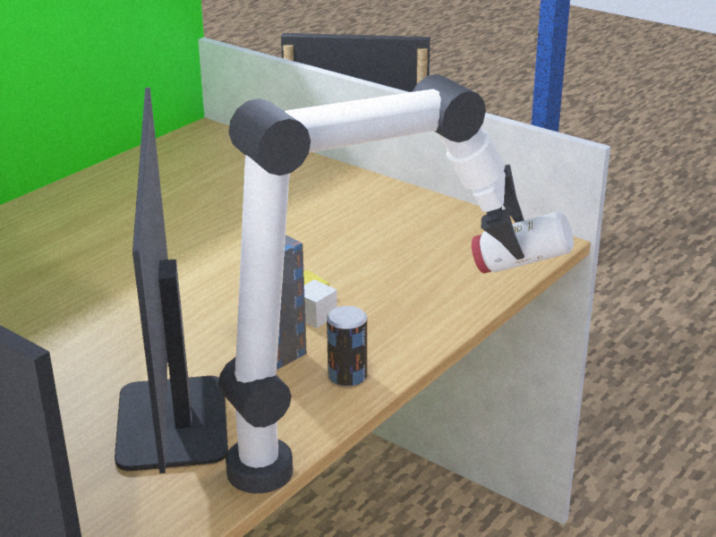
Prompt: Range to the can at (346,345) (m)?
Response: 1.8 m.

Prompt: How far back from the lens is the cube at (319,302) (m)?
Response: 2.0 m.

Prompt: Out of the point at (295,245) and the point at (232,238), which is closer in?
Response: The point at (295,245).

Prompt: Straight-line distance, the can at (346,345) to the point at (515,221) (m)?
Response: 0.3 m.

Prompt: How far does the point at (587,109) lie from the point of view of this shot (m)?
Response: 4.9 m.

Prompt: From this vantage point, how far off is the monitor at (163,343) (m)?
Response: 1.6 m.

